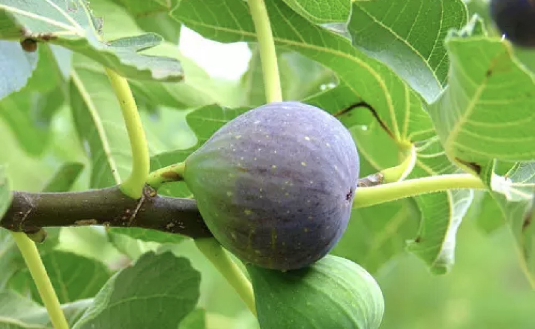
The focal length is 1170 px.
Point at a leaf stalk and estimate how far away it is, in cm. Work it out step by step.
Pixel: (134, 137)
Endpoints: (115, 71), (141, 197)
Apparent size = sqrt((141 - 115)^2 + (197 - 71)^2) = 129 px
True size: about 3.8 cm
Distance = focal length * true size / apparent size = 1170 * 3.8 / 129 = 34.5 cm
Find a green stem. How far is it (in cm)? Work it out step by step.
Pixel: (414, 189)
Endpoints: (355, 197), (479, 179)
Apparent size = sqrt((479 - 355)^2 + (197 - 179)^2) = 125 px
True size: about 3.8 cm
Distance = focal length * true size / apparent size = 1170 * 3.8 / 125 = 35.6 cm
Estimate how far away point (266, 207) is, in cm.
32.9
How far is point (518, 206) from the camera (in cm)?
34.8
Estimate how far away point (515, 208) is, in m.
0.35
